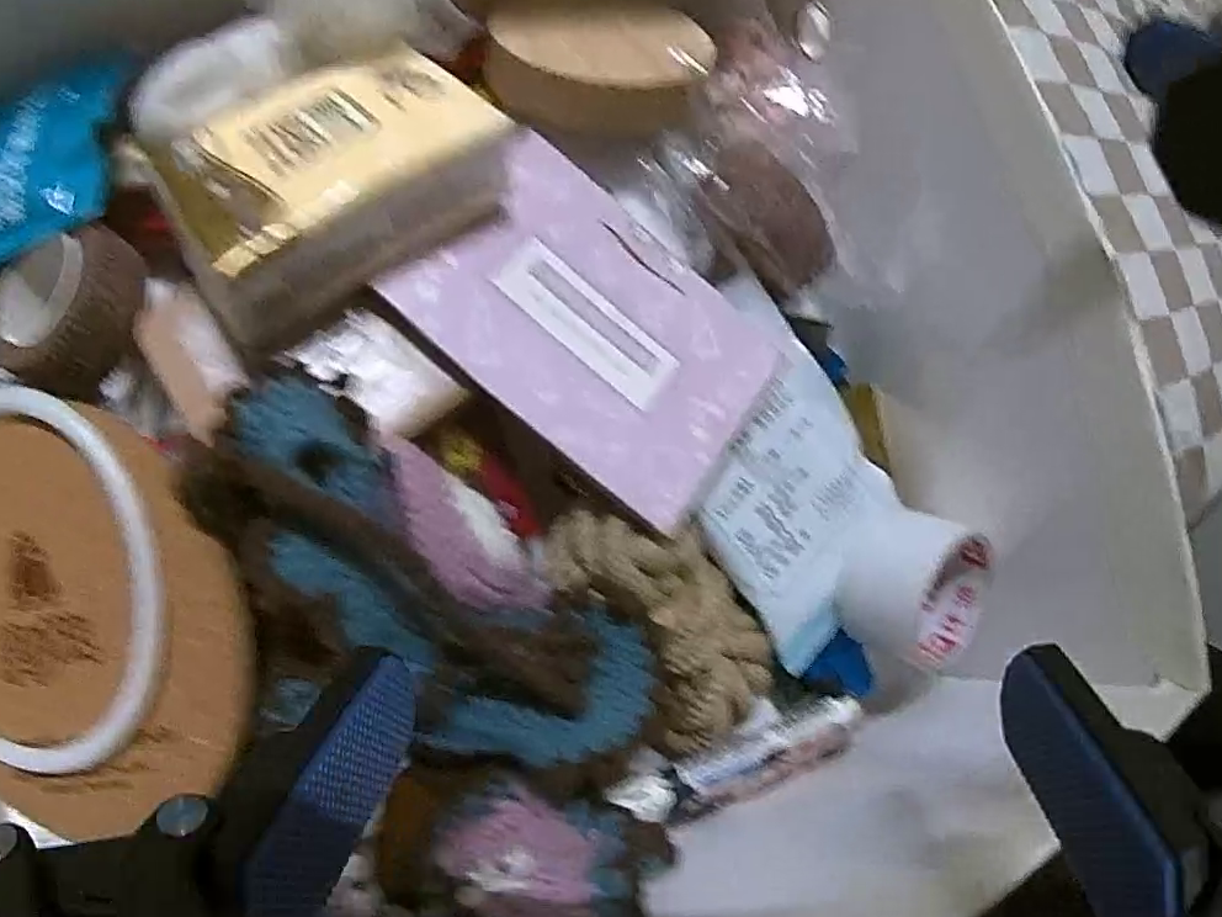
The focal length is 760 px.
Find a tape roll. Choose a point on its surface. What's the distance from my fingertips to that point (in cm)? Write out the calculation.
Where the fingertips would meet: pixel (700, 642), depth ≈ 13.1 cm
Tape roll: pixel (917, 576), depth ≈ 20.0 cm
Ahead = object depth - fingertip depth = 20.0 - 13.1 = 6.9 cm
Right of the fingertips ≈ 5.9 cm
Down from the fingertips ≈ 0.1 cm
Total distance = √(ahead² + right² + down²) = √(6.9² + 5.9² + 0.1²) = 9.1 cm
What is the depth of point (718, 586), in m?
0.199
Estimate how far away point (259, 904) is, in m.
0.062
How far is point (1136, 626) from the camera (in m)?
0.178
